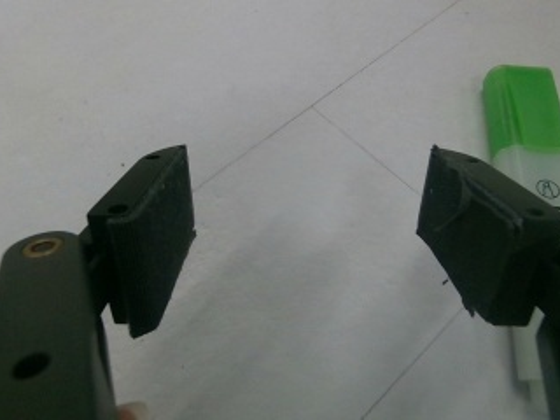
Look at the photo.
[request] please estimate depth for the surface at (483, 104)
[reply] Approximately 15.8 cm.
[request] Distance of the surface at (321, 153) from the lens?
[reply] Approximately 14.9 cm.
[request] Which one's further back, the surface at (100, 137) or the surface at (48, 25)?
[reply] The surface at (48, 25).
